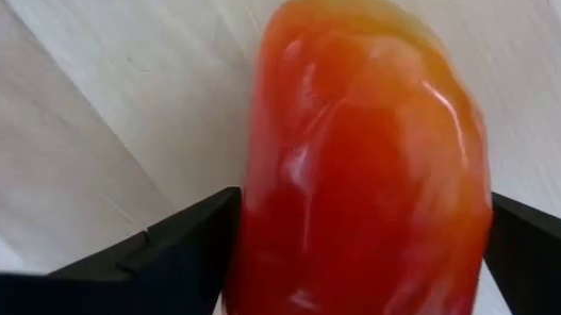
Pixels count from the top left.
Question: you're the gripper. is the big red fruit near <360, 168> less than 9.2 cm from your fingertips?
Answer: Yes.

